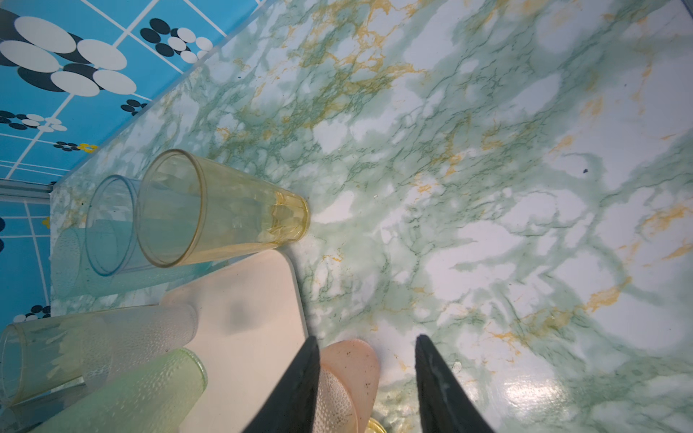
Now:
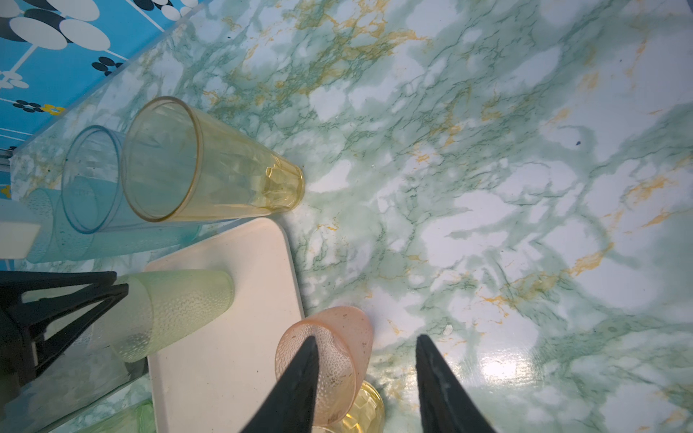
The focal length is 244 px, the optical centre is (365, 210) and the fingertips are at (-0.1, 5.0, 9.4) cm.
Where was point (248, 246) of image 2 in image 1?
[257, 277]
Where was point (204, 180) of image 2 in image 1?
[209, 225]
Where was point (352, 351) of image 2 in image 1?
[354, 394]
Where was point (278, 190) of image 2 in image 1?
[283, 225]
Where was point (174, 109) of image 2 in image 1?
[182, 159]
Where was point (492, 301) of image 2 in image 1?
[501, 337]
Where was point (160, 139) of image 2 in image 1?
[170, 185]
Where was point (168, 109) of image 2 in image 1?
[177, 159]
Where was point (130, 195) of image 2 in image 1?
[143, 240]
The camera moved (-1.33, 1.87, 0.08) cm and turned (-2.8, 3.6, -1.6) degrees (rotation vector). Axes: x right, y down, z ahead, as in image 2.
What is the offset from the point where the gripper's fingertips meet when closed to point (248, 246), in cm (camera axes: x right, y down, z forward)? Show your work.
Same point in image 1: (257, 277)
Lens distortion: small, but non-square pixels can throw off triangulation
Estimated depth ≈ 31.2 cm
Right of the camera = (x − centre x) × depth / focal length = (248 − 365) × 31.2 / 244 = -15.0 cm
Down from the camera = (y − centre y) × depth / focal length = (246 − 210) × 31.2 / 244 = 4.6 cm
Offset = (right, down, depth) − fingertips = (-15.0, 4.6, 31.2) − (-0.1, 5.0, 9.4) = (-14.9, -0.4, 21.8) cm
Would closing now pinch that exact spot? no
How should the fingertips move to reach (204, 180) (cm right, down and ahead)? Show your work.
Same point in image 1: (209, 225)
Lens distortion: small
Without the rotation = (209, 225) rotated by (2.8, -3.6, 1.6) degrees = (187, 209)
Disparity in y = 209 − 180 = 29 px
Pixels from centre = 209 − 210 = -1 px
Depth = (focal length × move down − pixels from centre × move ahead) / disparity = (244 × 1.87 − (-1) × 0.08) / 29 = (456.28 − (-0.08)) / 29 = 456.36 / 29 = 15.7 cm
Right of the camera ≈ -10.5 cm
Down from the camera ≈ -1.8 cm
Offset = (right, down, depth) − fingertips = (-10.5, -1.8, 15.7) − (-0.1, 5.0, 9.4) = (-10.4, -6.8, 6.3) cm
Would closing now pinch that exact spot? no
